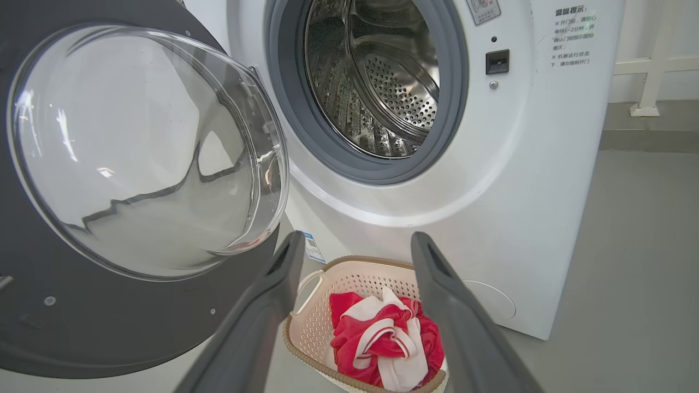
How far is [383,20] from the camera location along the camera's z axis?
603 mm

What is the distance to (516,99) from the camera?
275 millimetres

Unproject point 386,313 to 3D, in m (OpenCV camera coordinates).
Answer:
(0.063, 0.194, 0.445)

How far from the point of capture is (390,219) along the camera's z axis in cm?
49.0

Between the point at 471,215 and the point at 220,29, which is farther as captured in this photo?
the point at 220,29

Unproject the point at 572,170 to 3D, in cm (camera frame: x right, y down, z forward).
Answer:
(23.0, -2.8, 27.1)

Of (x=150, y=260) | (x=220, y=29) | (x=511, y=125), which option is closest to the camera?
(x=150, y=260)

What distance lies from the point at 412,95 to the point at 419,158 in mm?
357

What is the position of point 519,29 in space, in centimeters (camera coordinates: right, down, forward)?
(15.9, -15.7, 24.3)

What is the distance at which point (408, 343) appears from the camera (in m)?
0.40

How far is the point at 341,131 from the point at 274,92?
0.507ft

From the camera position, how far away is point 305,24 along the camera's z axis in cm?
42.6

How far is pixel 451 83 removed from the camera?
0.30m

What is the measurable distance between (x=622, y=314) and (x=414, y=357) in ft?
1.25

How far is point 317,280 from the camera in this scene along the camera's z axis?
0.56m

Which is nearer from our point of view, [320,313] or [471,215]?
[471,215]

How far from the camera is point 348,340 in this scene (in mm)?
402

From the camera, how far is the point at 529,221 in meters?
0.33

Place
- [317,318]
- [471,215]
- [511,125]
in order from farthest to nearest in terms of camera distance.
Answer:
[317,318] → [471,215] → [511,125]

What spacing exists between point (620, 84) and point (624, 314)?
2.683 feet

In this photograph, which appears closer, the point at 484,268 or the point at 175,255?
the point at 175,255

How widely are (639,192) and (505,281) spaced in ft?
1.91

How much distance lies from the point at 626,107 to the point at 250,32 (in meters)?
1.17
